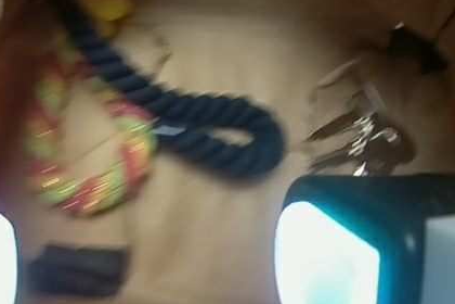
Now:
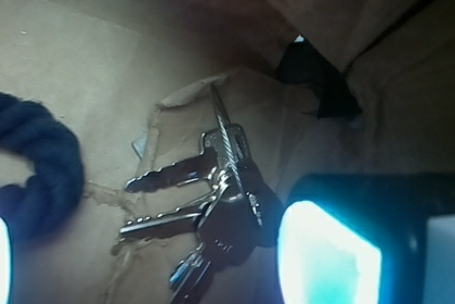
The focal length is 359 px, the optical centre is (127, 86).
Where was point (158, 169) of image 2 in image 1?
[325, 125]
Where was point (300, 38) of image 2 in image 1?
[399, 25]
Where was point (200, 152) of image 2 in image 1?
[349, 110]
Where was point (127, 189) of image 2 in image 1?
[307, 139]
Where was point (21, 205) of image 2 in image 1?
[262, 150]
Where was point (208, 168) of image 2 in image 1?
[356, 119]
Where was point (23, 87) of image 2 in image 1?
[229, 89]
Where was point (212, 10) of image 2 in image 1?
[336, 18]
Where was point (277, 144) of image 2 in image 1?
[398, 97]
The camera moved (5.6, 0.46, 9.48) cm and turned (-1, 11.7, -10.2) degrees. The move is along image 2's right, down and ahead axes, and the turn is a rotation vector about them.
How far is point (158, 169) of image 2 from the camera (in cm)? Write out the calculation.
Same point in image 1: (325, 125)
Lens distortion: too large to triangulate
Estimated depth ≈ 13.4 cm
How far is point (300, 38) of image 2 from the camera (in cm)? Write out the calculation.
Same point in image 1: (399, 25)
Lens distortion: too large to triangulate
Estimated depth ≈ 14.3 cm
